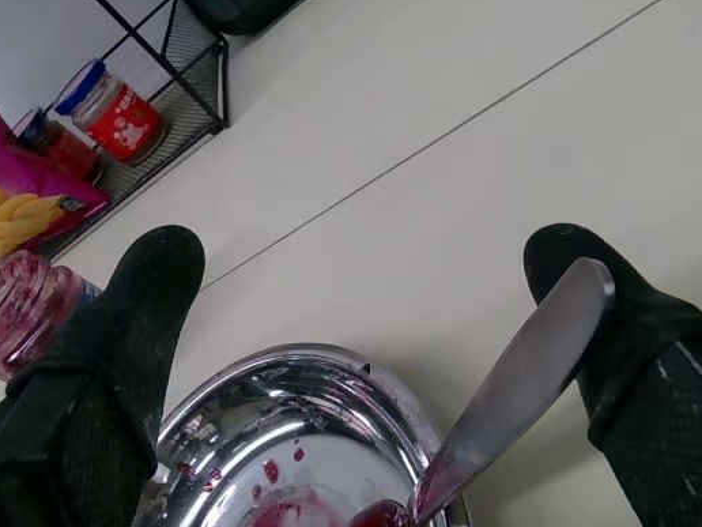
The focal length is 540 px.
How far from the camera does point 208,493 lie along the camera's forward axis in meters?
0.201

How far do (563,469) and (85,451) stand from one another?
11.9cm

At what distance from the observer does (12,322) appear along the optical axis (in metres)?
0.229

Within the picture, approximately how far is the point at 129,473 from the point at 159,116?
467 mm

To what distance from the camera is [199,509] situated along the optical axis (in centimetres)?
19.9

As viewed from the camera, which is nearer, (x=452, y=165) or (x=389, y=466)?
(x=389, y=466)

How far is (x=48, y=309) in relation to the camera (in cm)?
23.7

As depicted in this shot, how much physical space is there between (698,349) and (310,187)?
238 millimetres

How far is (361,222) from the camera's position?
9.81 inches

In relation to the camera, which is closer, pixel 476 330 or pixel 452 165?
pixel 476 330

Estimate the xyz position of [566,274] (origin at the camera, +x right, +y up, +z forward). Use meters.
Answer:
(0.033, -0.002, 0.086)

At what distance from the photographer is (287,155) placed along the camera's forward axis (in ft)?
1.078

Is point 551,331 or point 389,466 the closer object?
point 551,331

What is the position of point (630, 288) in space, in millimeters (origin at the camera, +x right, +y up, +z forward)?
(40, -3, 80)

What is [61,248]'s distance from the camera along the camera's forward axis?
46.5cm

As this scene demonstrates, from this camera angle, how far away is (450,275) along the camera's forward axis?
0.199m

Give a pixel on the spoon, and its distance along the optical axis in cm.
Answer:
(486, 418), 8.8 cm

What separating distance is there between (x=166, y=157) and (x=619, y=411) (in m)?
0.416
